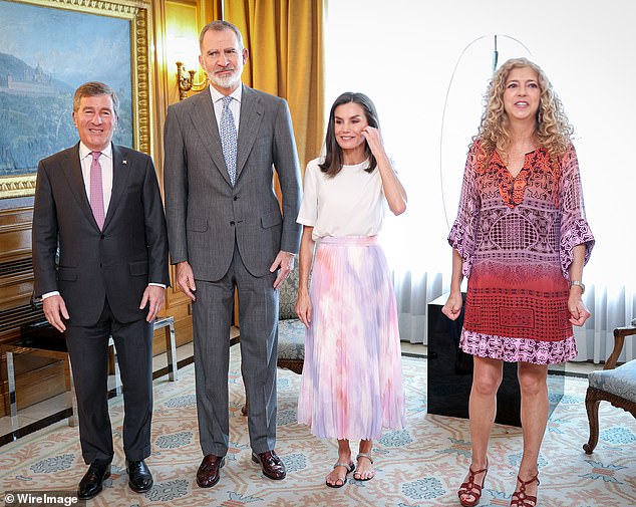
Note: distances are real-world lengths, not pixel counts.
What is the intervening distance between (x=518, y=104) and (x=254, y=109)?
1.04m

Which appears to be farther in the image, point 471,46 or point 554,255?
point 471,46

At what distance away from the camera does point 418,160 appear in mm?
5289

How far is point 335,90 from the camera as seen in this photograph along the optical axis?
17.9ft

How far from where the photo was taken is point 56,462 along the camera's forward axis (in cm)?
354

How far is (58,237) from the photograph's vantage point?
3135 mm

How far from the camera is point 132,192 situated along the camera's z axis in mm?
3078

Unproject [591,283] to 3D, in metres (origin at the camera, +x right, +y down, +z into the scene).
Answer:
(1.72, 0.19, 4.91)

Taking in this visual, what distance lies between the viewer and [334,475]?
3.24 m

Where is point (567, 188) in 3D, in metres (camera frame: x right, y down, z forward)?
(0.89, -0.23, 2.79)

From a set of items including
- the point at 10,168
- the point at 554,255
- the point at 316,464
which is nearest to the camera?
the point at 554,255

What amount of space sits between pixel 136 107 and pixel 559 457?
3.30 metres

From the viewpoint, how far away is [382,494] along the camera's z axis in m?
3.16

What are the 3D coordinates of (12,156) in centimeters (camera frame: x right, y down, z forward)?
(-162, -51, 412)

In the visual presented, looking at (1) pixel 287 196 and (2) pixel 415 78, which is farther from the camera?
(2) pixel 415 78

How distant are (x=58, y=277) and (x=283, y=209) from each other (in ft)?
3.07

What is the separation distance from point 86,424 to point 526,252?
1840 mm

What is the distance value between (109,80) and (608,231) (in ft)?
10.5

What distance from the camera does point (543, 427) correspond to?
116 inches

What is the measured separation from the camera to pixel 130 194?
3.07 m

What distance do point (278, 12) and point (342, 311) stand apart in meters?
3.07

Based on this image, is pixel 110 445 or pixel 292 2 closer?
pixel 110 445

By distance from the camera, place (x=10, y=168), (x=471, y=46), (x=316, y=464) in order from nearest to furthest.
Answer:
(x=316, y=464), (x=10, y=168), (x=471, y=46)
